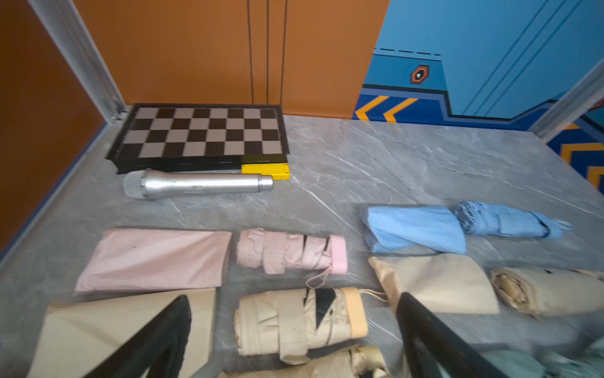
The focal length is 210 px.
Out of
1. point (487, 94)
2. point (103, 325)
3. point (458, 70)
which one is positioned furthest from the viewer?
point (487, 94)

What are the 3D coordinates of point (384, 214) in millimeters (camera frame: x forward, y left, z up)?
(333, -140, -43)

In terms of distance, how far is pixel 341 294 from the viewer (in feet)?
0.890

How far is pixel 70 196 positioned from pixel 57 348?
239 mm

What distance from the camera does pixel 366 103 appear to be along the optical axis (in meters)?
0.575

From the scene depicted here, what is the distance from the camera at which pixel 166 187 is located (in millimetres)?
339

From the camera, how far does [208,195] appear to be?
378 mm

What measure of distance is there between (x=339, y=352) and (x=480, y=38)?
0.654 metres

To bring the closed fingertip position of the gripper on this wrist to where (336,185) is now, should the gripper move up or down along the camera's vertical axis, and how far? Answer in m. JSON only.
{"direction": "up", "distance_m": 0.052}

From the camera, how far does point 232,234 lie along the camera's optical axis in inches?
13.30

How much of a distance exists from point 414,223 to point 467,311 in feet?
0.393

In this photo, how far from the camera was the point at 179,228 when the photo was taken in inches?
13.16

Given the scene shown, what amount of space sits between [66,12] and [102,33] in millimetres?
52

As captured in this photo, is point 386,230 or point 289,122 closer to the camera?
point 386,230

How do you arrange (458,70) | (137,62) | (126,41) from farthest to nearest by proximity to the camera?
(458,70) → (137,62) → (126,41)

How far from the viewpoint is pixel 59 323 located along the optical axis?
0.212m

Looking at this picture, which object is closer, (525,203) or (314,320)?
(314,320)

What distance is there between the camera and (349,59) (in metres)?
0.492

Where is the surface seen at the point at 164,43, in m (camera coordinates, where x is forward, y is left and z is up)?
(0.450, 0.278, 0.283)

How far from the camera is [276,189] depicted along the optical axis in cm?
40.1

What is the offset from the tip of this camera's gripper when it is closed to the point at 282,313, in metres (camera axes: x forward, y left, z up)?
(0.143, 0.014, -0.084)

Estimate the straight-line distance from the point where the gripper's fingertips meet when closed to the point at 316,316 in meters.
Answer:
0.173

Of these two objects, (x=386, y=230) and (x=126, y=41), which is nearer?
(x=386, y=230)

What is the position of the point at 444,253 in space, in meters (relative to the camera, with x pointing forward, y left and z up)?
(0.342, -0.242, -0.103)

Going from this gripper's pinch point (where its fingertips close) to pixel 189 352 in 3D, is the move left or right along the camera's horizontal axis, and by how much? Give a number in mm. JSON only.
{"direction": "left", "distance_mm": 114}

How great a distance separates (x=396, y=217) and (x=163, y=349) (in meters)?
0.332

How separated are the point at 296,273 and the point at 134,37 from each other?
544 millimetres
